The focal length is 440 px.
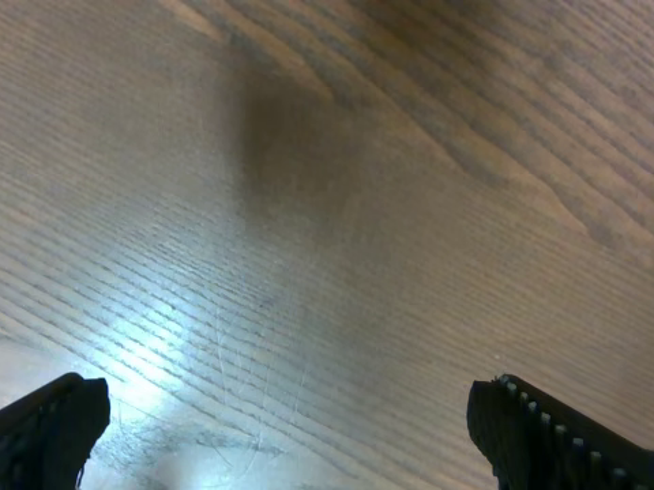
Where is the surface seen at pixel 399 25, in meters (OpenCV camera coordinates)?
(0.036, -0.111, 0.225)

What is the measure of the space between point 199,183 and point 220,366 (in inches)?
3.82

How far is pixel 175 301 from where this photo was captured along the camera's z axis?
0.223m

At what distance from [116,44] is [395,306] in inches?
7.62

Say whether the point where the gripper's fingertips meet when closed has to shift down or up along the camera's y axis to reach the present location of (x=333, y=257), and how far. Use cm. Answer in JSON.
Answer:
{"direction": "up", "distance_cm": 2.7}

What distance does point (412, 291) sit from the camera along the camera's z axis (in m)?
0.243

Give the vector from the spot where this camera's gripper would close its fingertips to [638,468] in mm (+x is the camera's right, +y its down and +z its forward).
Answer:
(51, -3, -31)

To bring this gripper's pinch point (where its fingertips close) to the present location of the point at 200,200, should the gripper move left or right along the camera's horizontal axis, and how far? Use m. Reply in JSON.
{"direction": "left", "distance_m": 0.055}

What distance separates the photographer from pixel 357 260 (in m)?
0.236

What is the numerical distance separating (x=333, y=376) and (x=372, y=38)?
17.7 cm

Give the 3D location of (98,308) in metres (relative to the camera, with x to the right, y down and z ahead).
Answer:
(-0.117, 0.032, 0.217)

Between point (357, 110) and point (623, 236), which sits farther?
point (623, 236)

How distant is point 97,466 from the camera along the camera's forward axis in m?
0.227

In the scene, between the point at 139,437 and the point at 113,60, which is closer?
the point at 113,60

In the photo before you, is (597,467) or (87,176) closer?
(597,467)

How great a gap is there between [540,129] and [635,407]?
0.575 feet

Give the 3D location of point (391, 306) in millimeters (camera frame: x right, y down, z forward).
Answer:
(34, 34, 243)

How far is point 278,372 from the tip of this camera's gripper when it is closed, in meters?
0.147

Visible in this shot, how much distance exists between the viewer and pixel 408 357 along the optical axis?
0.813 feet

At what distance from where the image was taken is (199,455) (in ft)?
0.772

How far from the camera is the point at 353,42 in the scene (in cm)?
22.2

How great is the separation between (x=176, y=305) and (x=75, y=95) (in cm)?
11.4

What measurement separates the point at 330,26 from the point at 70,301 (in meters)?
0.191

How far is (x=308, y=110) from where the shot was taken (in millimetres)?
223

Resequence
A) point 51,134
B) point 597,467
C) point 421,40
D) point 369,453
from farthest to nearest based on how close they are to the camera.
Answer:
point 369,453 → point 421,40 → point 51,134 → point 597,467

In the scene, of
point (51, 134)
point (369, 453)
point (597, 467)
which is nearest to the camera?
point (597, 467)

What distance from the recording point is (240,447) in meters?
0.238
